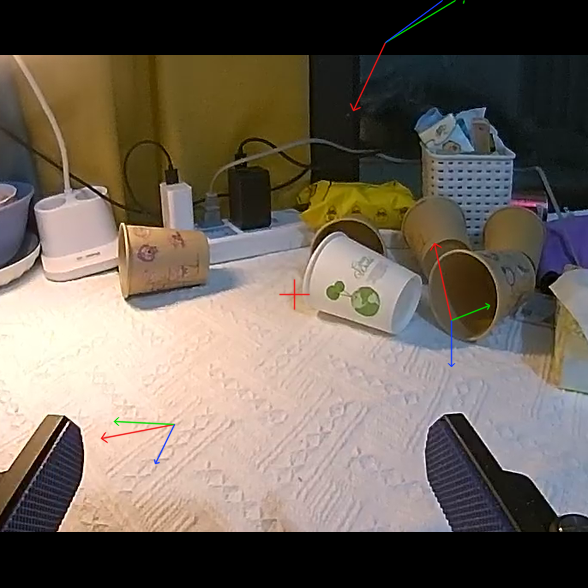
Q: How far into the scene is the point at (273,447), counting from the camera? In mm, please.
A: 319
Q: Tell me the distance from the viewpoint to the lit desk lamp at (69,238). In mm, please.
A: 567
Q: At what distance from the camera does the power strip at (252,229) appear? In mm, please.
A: 604
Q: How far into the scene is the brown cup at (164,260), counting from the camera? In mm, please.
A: 485
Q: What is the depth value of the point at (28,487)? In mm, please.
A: 83
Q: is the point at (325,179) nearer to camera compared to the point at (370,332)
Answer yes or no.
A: no
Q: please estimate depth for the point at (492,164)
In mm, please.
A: 536
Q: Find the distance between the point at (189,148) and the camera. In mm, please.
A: 590
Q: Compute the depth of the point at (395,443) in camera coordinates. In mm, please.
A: 318
